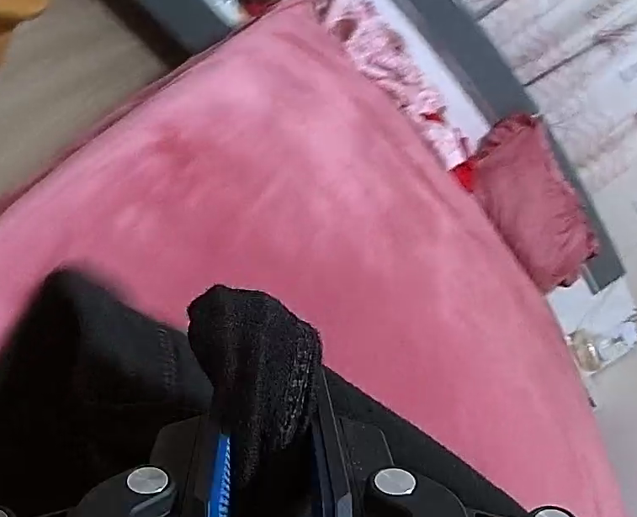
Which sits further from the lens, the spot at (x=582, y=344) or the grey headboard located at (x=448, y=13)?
spot at (x=582, y=344)
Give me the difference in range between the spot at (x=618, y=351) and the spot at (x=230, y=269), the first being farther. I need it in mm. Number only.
1859
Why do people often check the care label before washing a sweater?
It tells them how to wash it without shrinking or damaging it.
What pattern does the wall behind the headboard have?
pale wood planks
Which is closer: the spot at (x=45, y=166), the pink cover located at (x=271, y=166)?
pink cover located at (x=271, y=166)
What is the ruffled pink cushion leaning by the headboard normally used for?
resting your head
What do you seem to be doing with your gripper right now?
I seem to be handling a piece of black fabric over a bed.
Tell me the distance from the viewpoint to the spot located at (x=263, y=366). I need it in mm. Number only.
100
